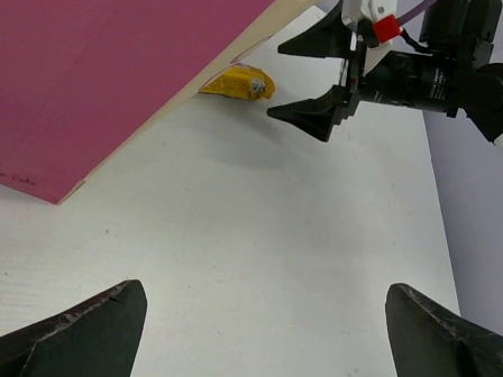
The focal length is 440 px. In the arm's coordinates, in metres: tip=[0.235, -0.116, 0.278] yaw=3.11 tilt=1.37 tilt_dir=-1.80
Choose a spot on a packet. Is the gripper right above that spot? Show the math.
Packet: at (237, 83)
Spot straight below the gripper: (25, 365)
Error right in the picture: about 0.147 m
Error up in the picture: about 0.335 m
Picture right, in the arm's axes = (cos(yaw), sin(yaw)) = (cos(3.11), sin(3.11)) = (-1.000, 0.032)
Picture up, in the arm's axes = (-sin(yaw), cos(yaw)) = (-0.032, -1.000)
Move = error right * picture right + error up * picture up = 0.147 * (-1.000, 0.032) + 0.335 * (-0.032, -1.000) = (-0.158, -0.330) m
New position = tip + move = (0.235, -0.116) + (-0.158, -0.330) = (0.077, -0.446) m
Length of the move = sqrt((-0.158)^2 + (-0.330)^2) = 0.366 m
Lined up (within 0.02 m)? 0.366 >= 0.02, so no
